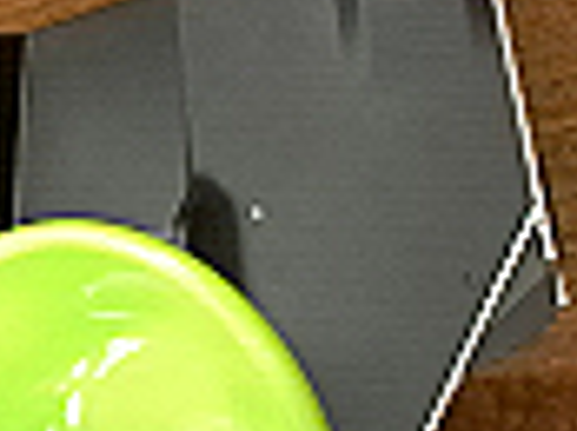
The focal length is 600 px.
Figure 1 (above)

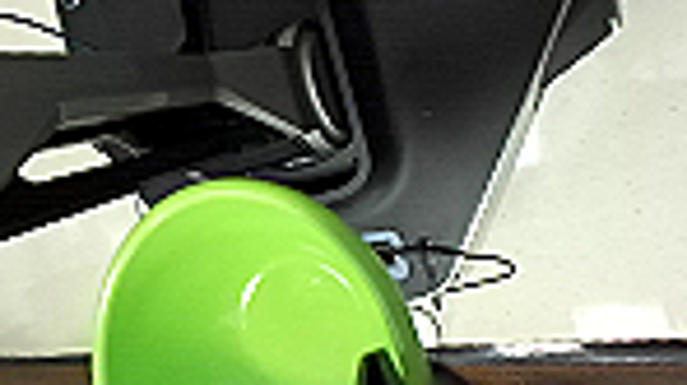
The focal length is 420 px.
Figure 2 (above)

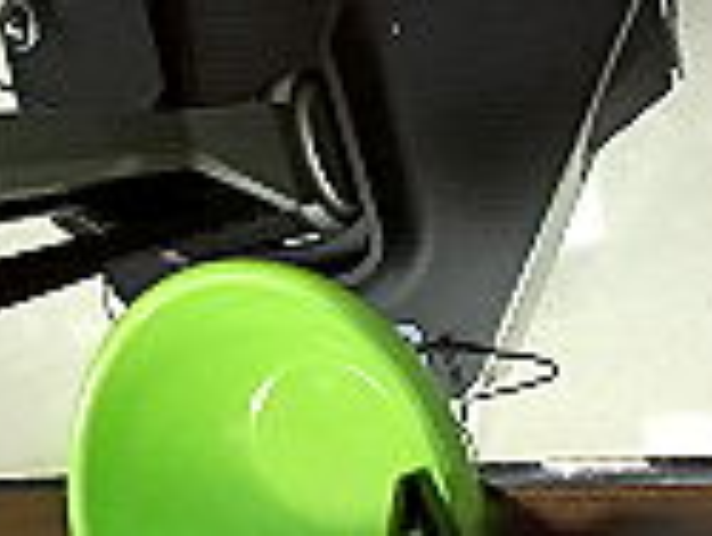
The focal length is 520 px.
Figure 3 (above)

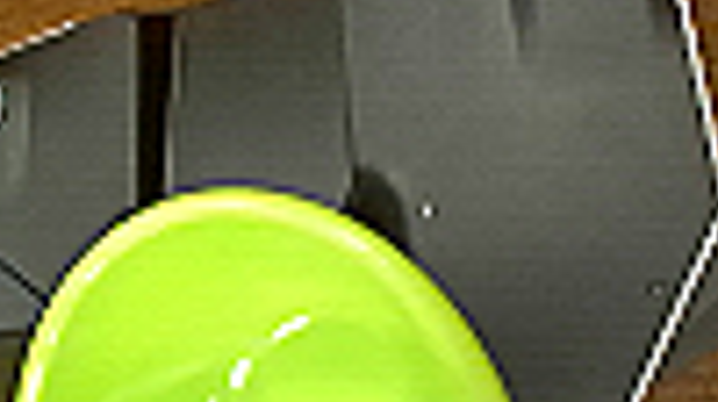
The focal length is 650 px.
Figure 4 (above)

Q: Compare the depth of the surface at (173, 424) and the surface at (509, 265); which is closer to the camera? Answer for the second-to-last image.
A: The surface at (173, 424)
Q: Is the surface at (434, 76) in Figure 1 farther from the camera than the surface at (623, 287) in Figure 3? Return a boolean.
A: False
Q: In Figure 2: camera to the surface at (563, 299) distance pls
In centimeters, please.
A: About 70.6 cm
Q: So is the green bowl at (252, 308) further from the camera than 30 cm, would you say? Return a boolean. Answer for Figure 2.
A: False
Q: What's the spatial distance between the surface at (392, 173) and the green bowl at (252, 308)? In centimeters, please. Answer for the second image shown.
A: About 24.7 cm
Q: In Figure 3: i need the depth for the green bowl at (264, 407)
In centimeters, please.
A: About 18.2 cm
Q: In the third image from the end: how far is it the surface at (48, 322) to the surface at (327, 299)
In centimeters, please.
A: About 142.7 cm
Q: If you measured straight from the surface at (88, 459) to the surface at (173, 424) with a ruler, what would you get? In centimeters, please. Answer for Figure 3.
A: About 2.6 cm
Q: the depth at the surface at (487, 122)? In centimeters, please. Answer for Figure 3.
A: About 38.6 cm
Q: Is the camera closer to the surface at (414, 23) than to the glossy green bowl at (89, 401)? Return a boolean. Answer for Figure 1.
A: False
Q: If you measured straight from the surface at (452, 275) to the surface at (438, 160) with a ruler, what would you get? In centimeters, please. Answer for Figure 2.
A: About 11.2 cm
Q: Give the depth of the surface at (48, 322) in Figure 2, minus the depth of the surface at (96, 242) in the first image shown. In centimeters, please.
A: 111.9 cm
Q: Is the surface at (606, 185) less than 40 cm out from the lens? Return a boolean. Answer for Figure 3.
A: False
